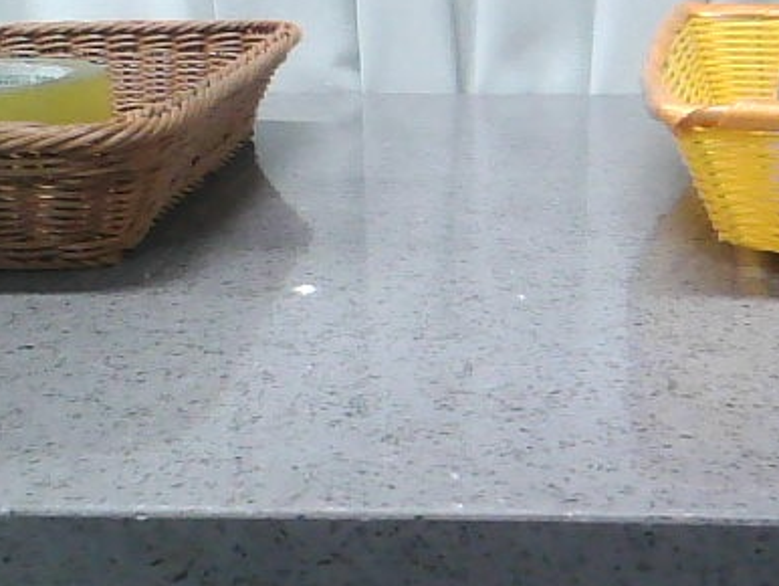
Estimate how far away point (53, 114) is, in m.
0.452
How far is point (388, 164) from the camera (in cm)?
85.2
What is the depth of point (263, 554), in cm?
25.5
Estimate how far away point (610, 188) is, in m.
0.857
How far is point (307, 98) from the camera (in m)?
0.839
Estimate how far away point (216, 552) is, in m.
0.255
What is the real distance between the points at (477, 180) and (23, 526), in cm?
67.4
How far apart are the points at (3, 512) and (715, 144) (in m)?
0.259
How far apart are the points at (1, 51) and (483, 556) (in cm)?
58.4
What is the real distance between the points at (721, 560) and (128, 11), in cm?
76.9
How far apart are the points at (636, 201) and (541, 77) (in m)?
0.133
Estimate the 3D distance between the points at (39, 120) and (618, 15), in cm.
50.7
